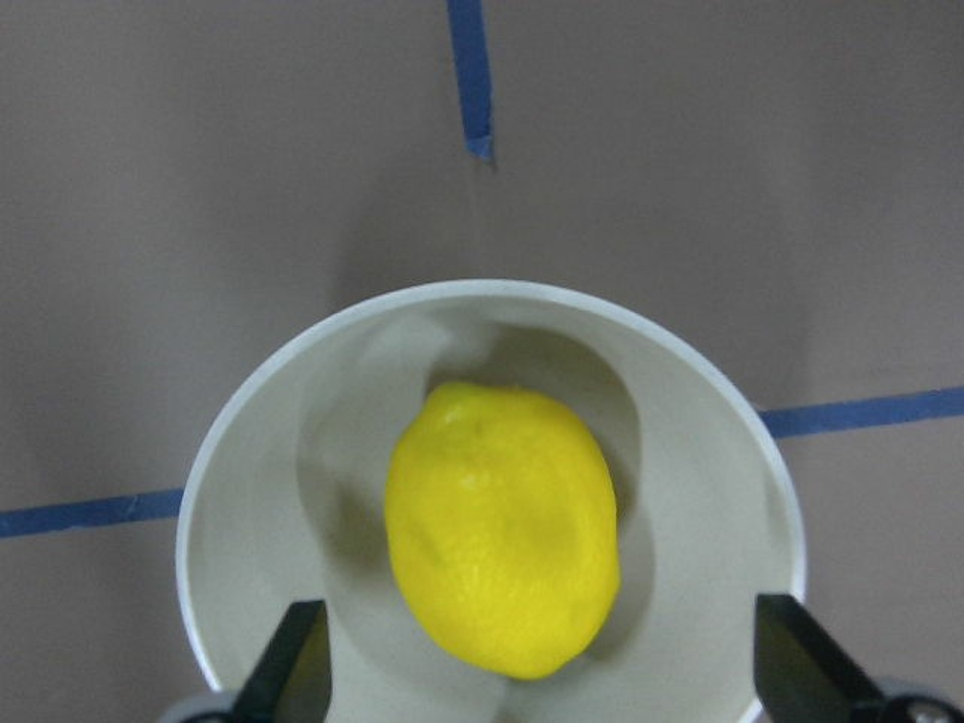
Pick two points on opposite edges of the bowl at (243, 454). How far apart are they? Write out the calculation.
Physical size ≈ 14.2 cm
Opposite edges: (183, 501), (797, 501)
Size in pixels = 797 - 183 = 614 px
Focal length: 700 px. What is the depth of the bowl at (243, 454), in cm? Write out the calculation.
Distance from the camera = focal length * physical size / size in pixels = 700 * 14.2 / 614 = 16.2 cm
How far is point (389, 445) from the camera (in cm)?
23.3
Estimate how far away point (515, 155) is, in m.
0.212
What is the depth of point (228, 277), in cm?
22.4
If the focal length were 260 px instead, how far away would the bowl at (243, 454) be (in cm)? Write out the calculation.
Distance from the camera = focal length * physical size / size in pixels = 260 * 14.2 / 614 = 6.0 cm
